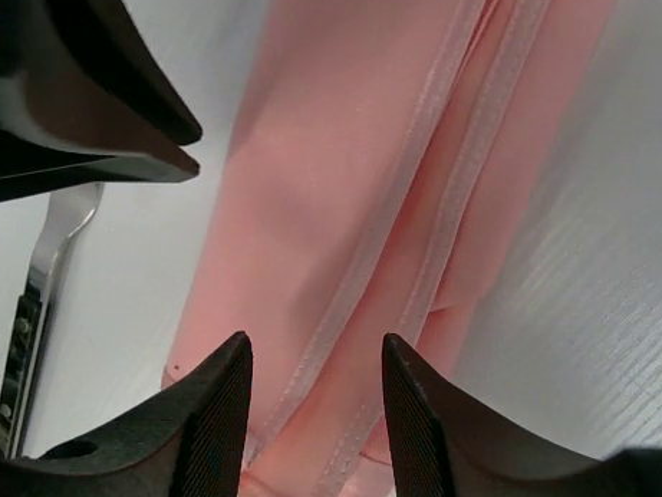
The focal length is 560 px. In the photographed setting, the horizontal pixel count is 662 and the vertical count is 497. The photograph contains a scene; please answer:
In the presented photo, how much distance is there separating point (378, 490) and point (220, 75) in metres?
0.15

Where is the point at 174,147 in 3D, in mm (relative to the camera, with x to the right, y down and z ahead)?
(-42, -27, 151)

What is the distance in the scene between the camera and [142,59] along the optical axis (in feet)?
0.43

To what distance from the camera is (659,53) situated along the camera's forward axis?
0.483 feet

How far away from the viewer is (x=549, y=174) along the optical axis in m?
0.16

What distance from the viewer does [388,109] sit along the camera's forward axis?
15.9cm

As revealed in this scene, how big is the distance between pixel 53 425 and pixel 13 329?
0.05 metres

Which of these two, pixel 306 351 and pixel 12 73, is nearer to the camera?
pixel 12 73

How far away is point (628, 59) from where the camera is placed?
150 millimetres

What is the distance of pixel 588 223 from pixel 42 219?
20.7cm

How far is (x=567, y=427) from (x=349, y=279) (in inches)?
3.14

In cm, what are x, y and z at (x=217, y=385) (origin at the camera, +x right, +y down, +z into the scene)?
(-2.1, 2.5, 10.2)

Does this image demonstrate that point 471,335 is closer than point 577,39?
No

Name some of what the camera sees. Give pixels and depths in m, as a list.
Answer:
- fork [35,310]: 0.228 m
- napkin [351,178]: 0.165 m

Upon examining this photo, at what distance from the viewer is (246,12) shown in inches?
7.40

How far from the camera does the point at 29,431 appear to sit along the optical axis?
25.7 centimetres

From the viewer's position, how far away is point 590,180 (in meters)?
0.16

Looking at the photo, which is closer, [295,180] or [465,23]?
[465,23]
